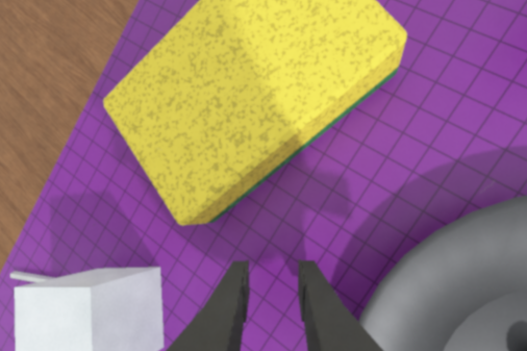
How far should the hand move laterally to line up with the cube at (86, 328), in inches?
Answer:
2.9 inches to the left.
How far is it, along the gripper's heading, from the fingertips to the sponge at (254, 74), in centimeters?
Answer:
Something like 1.6 centimeters.
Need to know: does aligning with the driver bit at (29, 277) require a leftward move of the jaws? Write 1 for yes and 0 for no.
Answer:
1
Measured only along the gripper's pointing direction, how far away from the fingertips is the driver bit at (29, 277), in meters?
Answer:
The driver bit at (29, 277) is 0.045 meters ahead.
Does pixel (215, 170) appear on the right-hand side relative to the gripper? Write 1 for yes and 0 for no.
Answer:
0
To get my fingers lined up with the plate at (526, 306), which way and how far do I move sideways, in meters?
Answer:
My estimate is 0.093 meters to the right.
